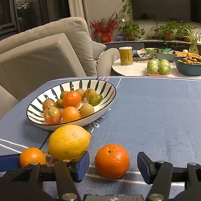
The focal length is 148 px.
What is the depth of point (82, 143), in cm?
18.4
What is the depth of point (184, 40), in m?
2.028
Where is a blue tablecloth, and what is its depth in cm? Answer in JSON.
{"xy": [181, 122], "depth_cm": 23.6}
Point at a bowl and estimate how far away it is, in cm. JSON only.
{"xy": [107, 92], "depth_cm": 30.7}
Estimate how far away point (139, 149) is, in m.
0.200
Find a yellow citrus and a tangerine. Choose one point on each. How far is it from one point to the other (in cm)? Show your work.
Yellow citrus: pixel (69, 142), depth ~ 17.6 cm
Tangerine: pixel (112, 161), depth ~ 13.6 cm
Difference across the image ~ 5.5 cm
Depth difference = 17.6 - 13.6 = 4.0 cm
Distance = sqrt(difference across the image**2 + depth difference**2) = sqrt(5.5**2 + 4.0**2) = 6.8 cm
